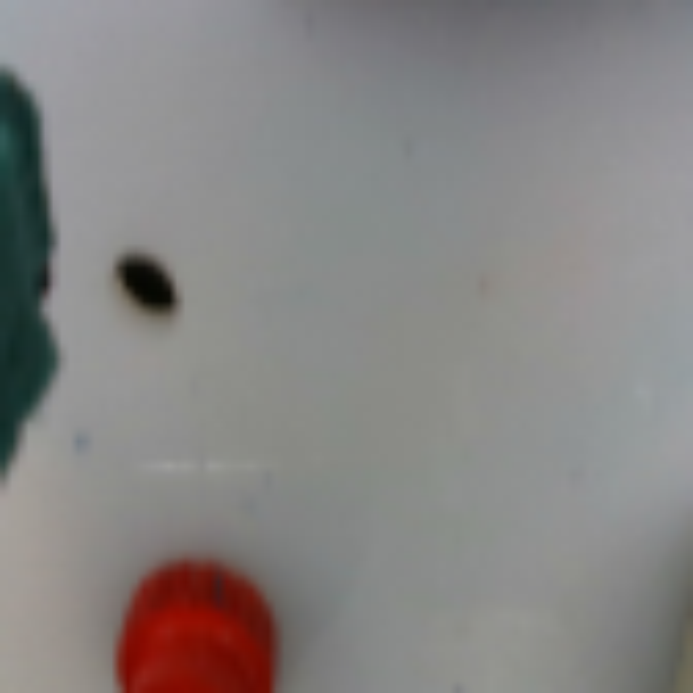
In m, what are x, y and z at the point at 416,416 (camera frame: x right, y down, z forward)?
(0.035, 0.035, 0.320)

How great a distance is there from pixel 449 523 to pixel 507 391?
85 millimetres

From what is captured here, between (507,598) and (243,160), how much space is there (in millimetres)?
289

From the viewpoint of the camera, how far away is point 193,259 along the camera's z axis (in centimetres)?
30.0

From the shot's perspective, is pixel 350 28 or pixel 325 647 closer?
pixel 350 28

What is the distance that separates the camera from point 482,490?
13.02 inches

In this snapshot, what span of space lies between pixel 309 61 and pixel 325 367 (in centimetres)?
14.9

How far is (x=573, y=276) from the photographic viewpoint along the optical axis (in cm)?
29.0

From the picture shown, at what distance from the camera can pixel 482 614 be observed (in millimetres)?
355

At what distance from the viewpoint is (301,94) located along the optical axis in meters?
0.272

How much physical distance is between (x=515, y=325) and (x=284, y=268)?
4.62 inches

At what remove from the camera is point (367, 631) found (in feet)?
1.198

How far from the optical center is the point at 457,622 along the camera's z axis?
1.177ft

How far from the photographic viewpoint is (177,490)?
34.3cm

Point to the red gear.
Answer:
(193,631)

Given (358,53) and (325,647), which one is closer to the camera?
(358,53)

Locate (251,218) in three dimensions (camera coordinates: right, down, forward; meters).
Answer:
(-0.047, -0.063, 0.291)
